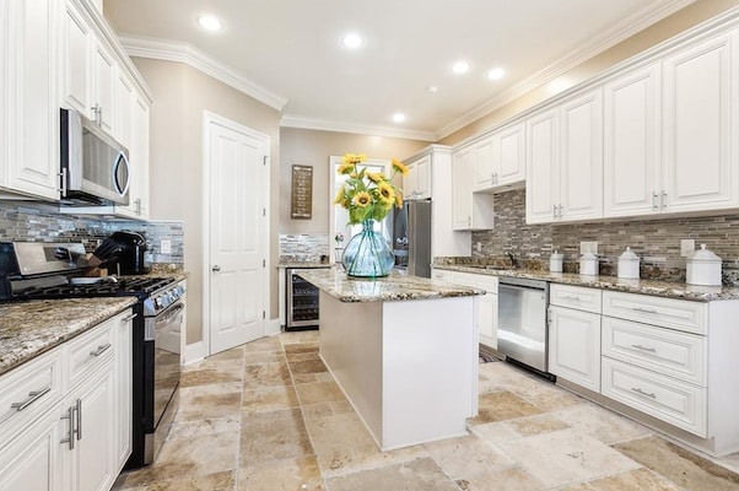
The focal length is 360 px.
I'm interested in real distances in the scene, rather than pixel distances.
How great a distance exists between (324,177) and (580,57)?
3.24 metres

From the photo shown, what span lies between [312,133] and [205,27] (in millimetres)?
2238

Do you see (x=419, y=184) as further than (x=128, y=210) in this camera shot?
Yes

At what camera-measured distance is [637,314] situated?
224 cm

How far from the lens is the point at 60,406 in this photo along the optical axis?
42.0 inches

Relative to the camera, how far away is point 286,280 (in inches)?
175

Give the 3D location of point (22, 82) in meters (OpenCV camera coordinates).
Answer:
(-1.32, -0.62, 1.36)

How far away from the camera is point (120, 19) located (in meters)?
2.84

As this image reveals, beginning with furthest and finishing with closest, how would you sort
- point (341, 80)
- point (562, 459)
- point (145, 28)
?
point (341, 80), point (145, 28), point (562, 459)

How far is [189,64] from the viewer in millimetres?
3317

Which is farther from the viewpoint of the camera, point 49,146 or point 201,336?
point 201,336

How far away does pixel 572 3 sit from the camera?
265cm

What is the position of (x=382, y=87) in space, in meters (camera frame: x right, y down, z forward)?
(0.14, -1.79, 4.10)

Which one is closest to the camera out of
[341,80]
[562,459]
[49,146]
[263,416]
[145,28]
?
[49,146]

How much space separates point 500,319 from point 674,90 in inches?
83.6

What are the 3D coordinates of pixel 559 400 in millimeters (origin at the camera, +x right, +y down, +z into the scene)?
(1346, 1105, 2555)

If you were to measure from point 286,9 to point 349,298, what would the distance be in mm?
2423

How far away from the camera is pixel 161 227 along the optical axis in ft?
10.5

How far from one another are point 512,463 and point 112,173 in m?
2.66

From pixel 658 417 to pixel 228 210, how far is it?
378 cm

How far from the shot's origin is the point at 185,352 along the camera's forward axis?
10.5 ft

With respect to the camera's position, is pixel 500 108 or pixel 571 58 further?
pixel 500 108

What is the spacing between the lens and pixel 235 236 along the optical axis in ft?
12.3
